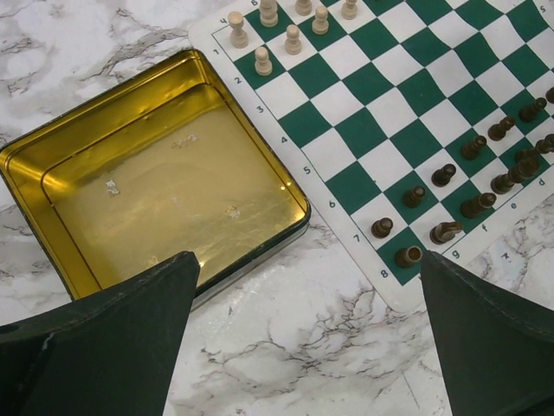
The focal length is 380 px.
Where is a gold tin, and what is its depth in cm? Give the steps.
Position in the image: (148, 178)
Edge pixels: (100, 95), (214, 292)
Apparent span = √((214 - 100)² + (292 - 95)²) = 228 px
Real span ≈ 17.5 cm
Depth = focal length · real span / apparent span = 380 · 17.5 / 228 = 29.2 cm
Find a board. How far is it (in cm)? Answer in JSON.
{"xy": [367, 107], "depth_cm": 35.0}
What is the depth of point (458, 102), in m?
0.360
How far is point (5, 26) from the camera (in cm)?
35.0
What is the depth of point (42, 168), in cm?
30.5
